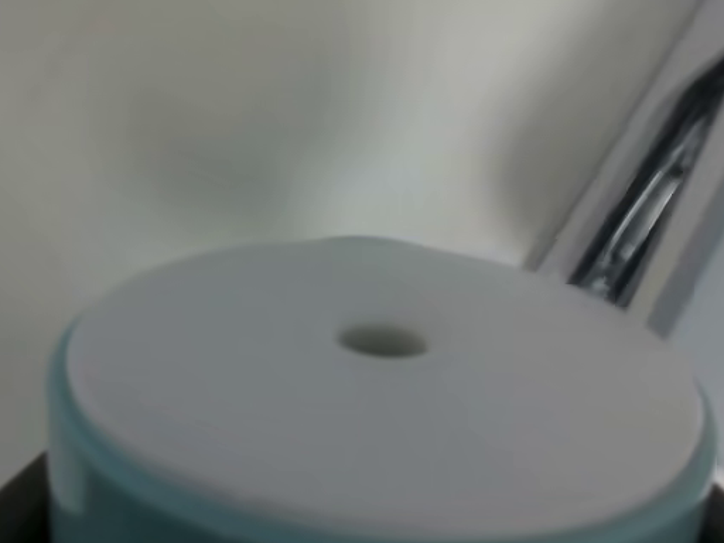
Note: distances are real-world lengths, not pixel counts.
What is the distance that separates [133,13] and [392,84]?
66mm

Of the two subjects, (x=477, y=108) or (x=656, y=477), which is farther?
(x=477, y=108)

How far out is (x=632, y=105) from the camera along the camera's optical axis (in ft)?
0.761

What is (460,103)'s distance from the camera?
228 mm

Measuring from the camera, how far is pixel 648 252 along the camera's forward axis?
0.779 feet

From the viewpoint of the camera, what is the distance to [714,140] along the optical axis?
23.4 cm

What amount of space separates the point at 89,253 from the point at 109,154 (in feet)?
0.085

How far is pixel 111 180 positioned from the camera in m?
0.217

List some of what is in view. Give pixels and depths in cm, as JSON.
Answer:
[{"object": "sharpener", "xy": [672, 200], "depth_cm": 23.7}]

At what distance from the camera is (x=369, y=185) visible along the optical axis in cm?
22.9

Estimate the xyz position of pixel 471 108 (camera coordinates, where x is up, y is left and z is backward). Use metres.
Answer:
(0.043, -0.029, -0.228)

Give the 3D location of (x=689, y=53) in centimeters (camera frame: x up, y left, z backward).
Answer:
(5.7, -8.5, -23.1)

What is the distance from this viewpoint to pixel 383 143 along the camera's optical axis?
227 millimetres

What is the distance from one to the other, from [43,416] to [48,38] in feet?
0.320

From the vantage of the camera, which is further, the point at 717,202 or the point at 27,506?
the point at 717,202

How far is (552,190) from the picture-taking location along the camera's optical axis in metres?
0.234

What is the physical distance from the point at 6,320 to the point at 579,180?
0.155m
